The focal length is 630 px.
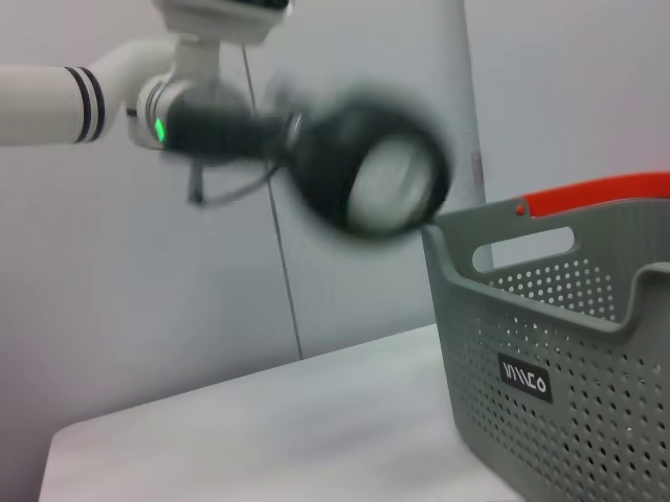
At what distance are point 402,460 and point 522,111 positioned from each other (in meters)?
0.47

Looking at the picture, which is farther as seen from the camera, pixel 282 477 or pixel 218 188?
pixel 218 188

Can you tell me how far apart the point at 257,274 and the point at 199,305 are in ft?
0.29

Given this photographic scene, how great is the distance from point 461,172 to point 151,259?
17.85 inches

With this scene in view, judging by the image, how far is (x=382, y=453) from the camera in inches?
22.17

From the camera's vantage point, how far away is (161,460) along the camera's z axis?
0.63 m

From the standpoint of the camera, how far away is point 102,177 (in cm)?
78.9

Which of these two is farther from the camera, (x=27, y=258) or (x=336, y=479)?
(x=27, y=258)

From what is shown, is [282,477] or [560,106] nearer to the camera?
[282,477]

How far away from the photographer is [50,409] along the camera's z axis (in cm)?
80.8

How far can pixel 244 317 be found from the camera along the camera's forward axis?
876 mm

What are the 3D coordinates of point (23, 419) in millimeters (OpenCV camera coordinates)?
(-397, 209, 801)

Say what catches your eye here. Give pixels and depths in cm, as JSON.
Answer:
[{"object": "bin", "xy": [565, 408], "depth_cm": 38.1}]

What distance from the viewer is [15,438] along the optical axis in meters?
0.80

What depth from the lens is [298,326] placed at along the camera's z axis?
35.57 inches

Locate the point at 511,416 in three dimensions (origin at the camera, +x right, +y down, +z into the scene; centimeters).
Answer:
(12.0, 11.5, 44.9)

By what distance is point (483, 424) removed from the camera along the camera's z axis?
19.64 inches

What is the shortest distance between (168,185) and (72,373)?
0.27 meters
